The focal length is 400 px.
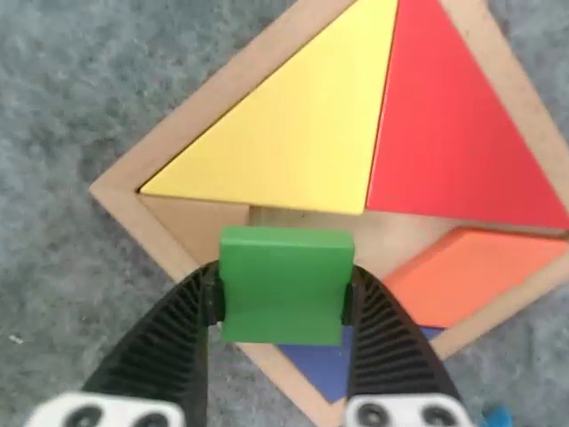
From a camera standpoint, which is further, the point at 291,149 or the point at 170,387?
the point at 291,149

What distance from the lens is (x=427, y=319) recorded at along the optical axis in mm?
137

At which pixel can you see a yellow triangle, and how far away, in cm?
[293, 143], 11.9 cm

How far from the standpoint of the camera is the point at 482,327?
14.0 cm

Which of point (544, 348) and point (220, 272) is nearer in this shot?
point (220, 272)

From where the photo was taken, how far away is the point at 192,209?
12.5cm

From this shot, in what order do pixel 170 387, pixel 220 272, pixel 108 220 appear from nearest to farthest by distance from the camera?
pixel 170 387, pixel 220 272, pixel 108 220

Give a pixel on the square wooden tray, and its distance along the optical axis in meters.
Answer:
(116, 190), 0.122 meters

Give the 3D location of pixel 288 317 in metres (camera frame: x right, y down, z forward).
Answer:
(-0.001, 0.030, 0.116)

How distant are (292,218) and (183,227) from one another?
0.115 feet

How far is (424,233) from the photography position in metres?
0.133

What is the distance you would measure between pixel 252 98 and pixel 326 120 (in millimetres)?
22

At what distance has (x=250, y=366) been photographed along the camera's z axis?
151 mm

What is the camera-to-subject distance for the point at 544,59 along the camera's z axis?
0.409 feet

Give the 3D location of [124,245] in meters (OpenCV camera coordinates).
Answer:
(-0.058, 0.011, 0.137)

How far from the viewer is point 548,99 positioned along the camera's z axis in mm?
128

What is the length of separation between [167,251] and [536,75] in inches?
5.08

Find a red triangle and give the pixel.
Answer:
(453, 151)

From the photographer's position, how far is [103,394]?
0.078 metres

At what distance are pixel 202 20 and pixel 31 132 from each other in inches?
2.51
